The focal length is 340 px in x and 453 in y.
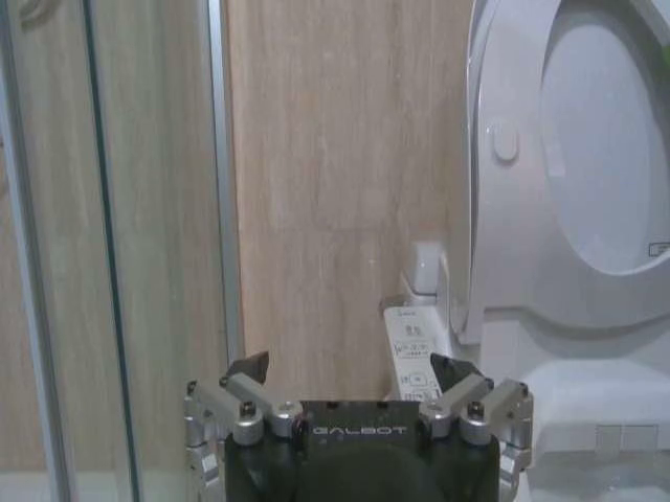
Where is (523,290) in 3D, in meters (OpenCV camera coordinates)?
(0.246, 0.036, 0.453)

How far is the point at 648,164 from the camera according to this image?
49.2cm

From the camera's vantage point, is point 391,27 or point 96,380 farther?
point 96,380

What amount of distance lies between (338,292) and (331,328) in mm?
69

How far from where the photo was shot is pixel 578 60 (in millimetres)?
495

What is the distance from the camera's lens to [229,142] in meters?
0.737

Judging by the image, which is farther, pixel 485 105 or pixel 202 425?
pixel 485 105

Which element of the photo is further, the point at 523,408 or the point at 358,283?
the point at 358,283

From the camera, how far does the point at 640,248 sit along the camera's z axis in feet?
1.600

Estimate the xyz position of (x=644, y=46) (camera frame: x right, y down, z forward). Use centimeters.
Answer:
(43.3, -22.2, 48.3)

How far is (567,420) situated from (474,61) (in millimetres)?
383

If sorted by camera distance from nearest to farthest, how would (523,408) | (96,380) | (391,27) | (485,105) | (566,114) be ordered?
(523,408) < (485,105) < (566,114) < (391,27) < (96,380)

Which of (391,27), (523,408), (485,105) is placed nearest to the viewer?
(523,408)

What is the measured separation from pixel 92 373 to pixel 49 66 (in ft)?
1.744

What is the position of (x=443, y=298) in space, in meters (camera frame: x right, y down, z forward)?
(0.167, 0.054, 0.549)

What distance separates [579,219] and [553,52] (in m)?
0.186

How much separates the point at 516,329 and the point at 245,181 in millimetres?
582

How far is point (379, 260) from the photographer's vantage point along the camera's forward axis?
79.1 centimetres

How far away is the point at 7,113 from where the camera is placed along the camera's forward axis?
0.922 feet

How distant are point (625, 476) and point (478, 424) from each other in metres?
0.513

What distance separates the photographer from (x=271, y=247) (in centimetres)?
78.4

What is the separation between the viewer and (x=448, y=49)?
739mm

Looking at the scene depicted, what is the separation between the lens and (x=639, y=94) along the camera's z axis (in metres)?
0.492
